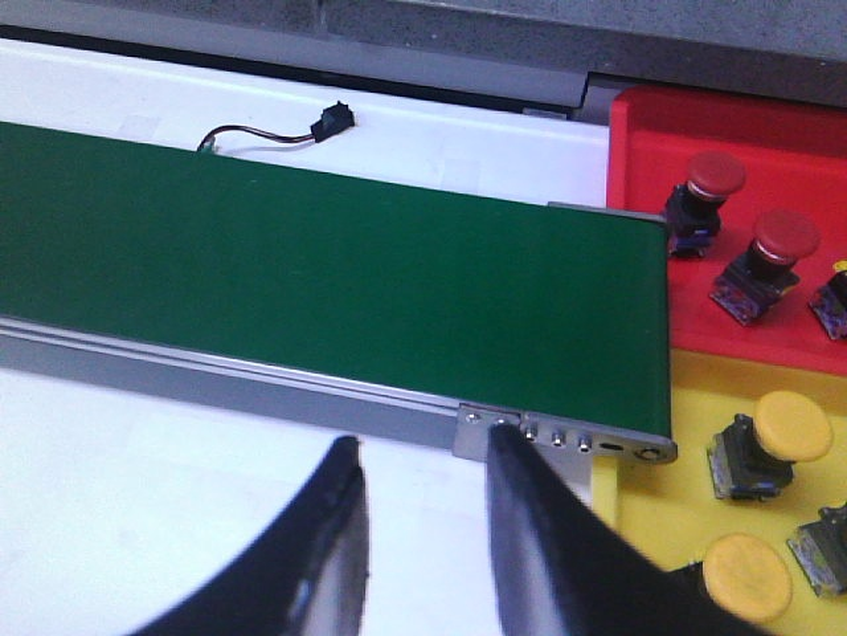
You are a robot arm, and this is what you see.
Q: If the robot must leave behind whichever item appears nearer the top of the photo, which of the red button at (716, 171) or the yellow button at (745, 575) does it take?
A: the yellow button
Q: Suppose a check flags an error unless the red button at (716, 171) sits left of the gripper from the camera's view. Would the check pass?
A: no
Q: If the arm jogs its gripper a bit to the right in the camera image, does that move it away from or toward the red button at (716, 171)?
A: toward
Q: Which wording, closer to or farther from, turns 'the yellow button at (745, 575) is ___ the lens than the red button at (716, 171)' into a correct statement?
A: closer to
